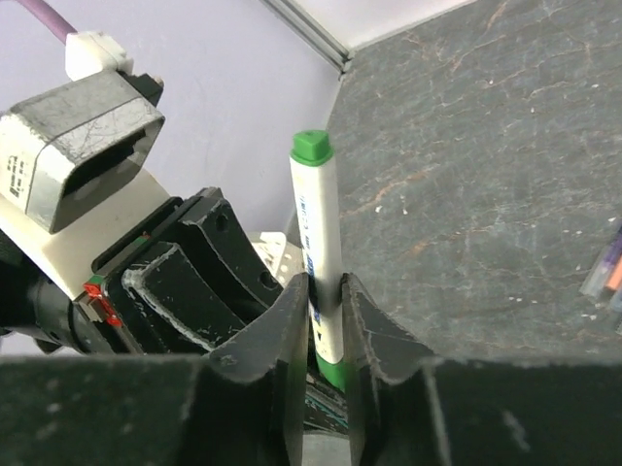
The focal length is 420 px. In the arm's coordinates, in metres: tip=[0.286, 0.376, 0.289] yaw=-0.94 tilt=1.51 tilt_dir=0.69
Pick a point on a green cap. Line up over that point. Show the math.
Green cap: at (313, 150)
Spot straight below the gripper: (586, 404)
Error right in the image ≈ 0.034 m (as if seen from straight overhead; perspective puts the point's pixel left of the landing spot)
Error up in the image ≈ 0.013 m
Image right, in the arm's axes = (cos(yaw), sin(yaw)) = (cos(-0.94), sin(-0.94)) = (0.590, -0.808)
Image up, in the arm's axes = (-sin(yaw), cos(yaw)) = (0.808, 0.590)
Move = error right × image right + error up × image up = 0.034 × (0.590, -0.808) + 0.013 × (0.808, 0.590) = (0.031, -0.020) m
Goal = tip + move = (0.286, 0.376) + (0.031, -0.020) = (0.317, 0.356) m
Distance to move = √(0.031² + (-0.020)²) = 0.037 m
Lined up before the move (within 0.02 m)? 0.037 ≥ 0.02, so no
